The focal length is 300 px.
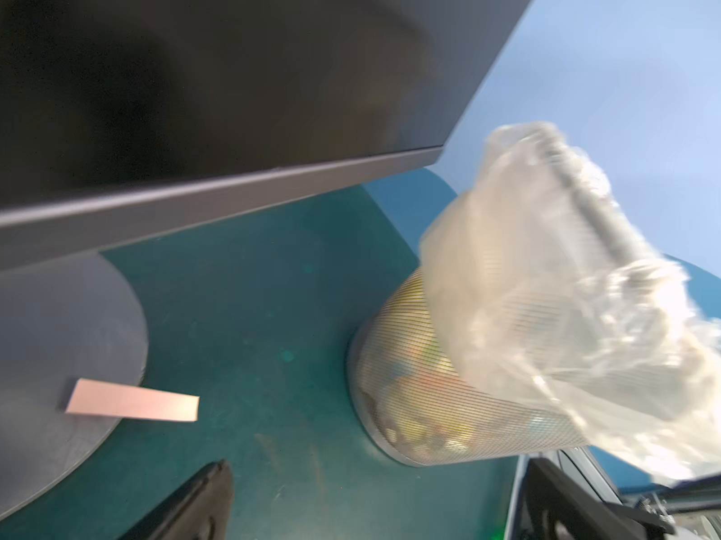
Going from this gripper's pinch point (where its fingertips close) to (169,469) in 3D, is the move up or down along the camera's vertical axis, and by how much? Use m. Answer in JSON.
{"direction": "down", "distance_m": 0.075}

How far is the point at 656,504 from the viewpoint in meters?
0.495

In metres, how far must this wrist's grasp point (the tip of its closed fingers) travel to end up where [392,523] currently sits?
0.254

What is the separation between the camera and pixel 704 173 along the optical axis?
365 millimetres

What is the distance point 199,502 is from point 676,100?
0.578 metres

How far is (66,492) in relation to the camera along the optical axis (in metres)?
0.184

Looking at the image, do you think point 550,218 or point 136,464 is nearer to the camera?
point 550,218

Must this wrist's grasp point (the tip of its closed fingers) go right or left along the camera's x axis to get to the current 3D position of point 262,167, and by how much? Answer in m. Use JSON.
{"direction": "left", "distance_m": 0.041}

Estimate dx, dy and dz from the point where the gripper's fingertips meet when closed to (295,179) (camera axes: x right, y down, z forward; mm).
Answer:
(-33, -89, 36)

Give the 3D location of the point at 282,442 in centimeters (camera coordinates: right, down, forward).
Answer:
(-6.7, 14.0, 26.1)

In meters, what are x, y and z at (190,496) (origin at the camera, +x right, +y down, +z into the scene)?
(-0.043, 0.054, 0.078)

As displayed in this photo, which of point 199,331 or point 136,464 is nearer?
point 136,464

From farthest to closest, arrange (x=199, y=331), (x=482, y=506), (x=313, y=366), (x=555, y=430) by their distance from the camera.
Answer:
(x=482, y=506), (x=313, y=366), (x=199, y=331), (x=555, y=430)

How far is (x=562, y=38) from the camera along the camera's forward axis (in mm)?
401

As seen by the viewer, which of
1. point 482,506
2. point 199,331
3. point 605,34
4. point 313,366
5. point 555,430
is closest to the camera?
point 555,430

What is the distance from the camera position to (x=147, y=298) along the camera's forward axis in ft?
0.856

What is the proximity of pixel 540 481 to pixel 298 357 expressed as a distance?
25.8cm

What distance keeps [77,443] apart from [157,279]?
0.402ft

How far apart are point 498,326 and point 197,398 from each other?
0.230 m

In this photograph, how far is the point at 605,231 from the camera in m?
0.138

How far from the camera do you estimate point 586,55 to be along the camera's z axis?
0.393 m

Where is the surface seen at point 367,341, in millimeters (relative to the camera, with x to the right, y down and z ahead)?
(9, 73, 322)

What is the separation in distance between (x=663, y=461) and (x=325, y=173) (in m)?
0.207

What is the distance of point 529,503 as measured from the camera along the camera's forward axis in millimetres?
86

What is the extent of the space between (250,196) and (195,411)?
0.651 ft

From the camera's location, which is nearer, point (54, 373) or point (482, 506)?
point (54, 373)

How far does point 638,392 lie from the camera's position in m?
0.131
